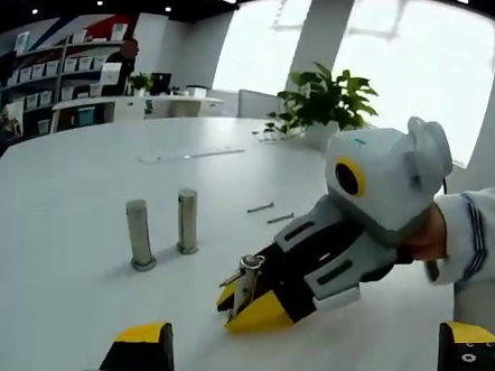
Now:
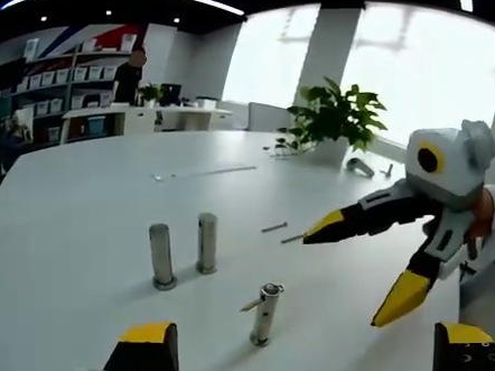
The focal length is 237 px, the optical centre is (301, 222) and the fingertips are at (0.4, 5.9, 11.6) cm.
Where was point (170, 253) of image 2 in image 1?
[148, 233]
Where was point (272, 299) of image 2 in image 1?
[253, 272]
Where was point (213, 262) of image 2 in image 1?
[194, 242]
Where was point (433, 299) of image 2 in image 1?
[425, 284]
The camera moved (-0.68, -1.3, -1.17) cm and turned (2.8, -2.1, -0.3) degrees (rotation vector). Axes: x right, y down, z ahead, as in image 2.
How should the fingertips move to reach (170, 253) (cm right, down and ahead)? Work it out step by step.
In image 1: (148, 233)
Lens distortion: too large to triangulate
Depth by eye ≈ 20.3 cm
Right of the camera ≈ -12.6 cm
Down from the camera ≈ 3.0 cm
From the fingertips = (right, down, depth) - fingertips = (-12.6, 3.0, 20.3) - (0.4, 5.9, 11.6) = (-13.0, -2.9, 8.7) cm
Between the fingers? no
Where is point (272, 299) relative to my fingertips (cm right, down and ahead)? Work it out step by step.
In image 1: (253, 272)
Lens distortion: small
Corrected for the turn = (253, 272) rotated by (-2.8, 2.1, 0.3) degrees = (261, 284)
Parallax in y = 284 - 299 = -15 px
Pixels from centre = 284 - 222 = 62 px
Depth = (focal length * move down - pixels from centre * move ahead) / parallax = (237 * (-1.3) - 62 * (-1.17)) / (-15) = (-308.1 - (-72.54)) / (-15) = -235.56 / (-15) = 15.7 cm
Right of the camera ≈ -2.0 cm
Down from the camera ≈ 5.3 cm
From the fingertips = (right, down, depth) - fingertips = (-2.0, 5.3, 15.7) - (0.4, 5.9, 11.6) = (-2.4, -0.6, 4.1) cm
Between the fingers? no
